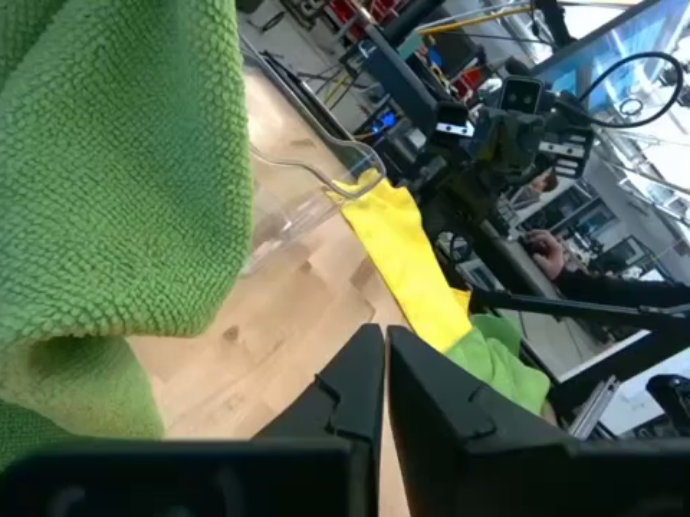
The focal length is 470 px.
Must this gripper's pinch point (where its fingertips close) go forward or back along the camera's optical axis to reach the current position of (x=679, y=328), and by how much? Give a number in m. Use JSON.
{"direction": "forward", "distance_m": 0.562}

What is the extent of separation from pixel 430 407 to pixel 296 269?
0.828 ft

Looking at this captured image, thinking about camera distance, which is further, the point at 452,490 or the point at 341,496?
the point at 452,490

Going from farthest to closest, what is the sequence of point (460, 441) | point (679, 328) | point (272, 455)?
point (679, 328) > point (460, 441) > point (272, 455)

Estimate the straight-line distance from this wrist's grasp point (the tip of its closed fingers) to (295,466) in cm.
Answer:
7.6

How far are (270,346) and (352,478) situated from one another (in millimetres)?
222

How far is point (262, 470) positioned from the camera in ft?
0.11

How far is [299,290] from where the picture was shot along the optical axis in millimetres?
304

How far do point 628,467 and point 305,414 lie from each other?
41 millimetres

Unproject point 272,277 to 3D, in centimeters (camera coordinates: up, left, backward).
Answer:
(-1.2, 4.5, -29.0)

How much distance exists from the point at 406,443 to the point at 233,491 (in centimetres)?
5.4

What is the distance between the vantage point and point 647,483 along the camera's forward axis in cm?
3.5

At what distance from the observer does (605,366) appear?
0.72 meters

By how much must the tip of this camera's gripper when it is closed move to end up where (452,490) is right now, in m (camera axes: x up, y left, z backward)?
(-0.010, -0.005, 0.049)

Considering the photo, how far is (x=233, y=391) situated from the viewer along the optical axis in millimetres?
216

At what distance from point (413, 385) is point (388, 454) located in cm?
21.7

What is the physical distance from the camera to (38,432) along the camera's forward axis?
0.15 meters

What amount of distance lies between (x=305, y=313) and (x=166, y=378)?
0.370 feet

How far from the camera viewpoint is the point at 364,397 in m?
0.07

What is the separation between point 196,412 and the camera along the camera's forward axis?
0.636 feet

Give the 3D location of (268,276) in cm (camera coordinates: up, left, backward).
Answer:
(-1.1, 4.8, -28.8)

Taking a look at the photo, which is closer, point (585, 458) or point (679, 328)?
point (585, 458)

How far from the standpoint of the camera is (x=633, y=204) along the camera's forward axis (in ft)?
9.95

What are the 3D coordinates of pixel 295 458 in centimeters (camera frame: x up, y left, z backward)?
(-1.5, 0.4, -3.4)

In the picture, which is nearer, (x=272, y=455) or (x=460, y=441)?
(x=272, y=455)

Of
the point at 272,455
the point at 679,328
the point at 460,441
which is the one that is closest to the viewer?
the point at 272,455
